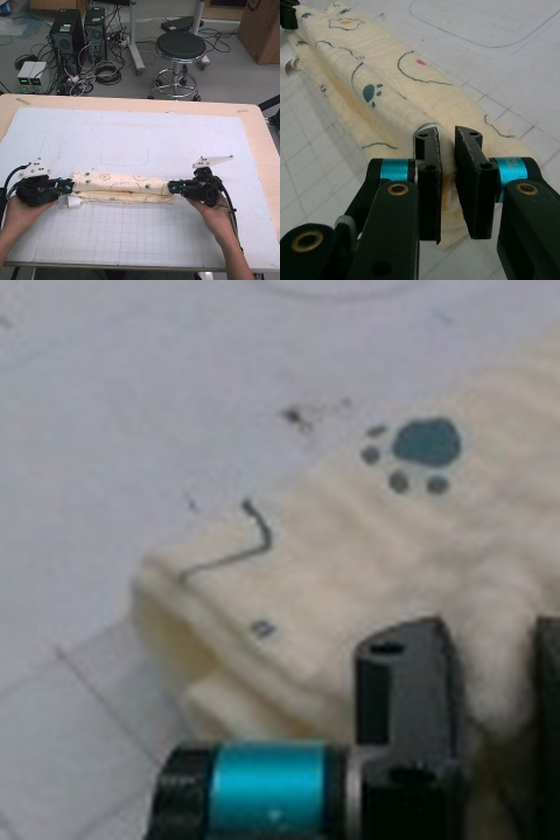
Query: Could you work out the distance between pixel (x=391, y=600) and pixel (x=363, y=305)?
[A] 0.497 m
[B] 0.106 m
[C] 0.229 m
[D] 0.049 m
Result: [B]
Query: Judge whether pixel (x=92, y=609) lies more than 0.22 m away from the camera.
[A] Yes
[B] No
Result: [B]
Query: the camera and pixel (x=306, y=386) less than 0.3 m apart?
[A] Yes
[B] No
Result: [A]
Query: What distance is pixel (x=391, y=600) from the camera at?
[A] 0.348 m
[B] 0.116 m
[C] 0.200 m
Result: [B]
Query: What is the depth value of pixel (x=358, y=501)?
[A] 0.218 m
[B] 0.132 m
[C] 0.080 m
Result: [B]
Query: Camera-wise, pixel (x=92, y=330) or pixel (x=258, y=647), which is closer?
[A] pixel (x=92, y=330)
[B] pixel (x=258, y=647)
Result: [B]
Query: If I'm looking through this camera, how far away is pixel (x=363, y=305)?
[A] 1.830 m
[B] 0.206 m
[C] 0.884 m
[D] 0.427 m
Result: [B]
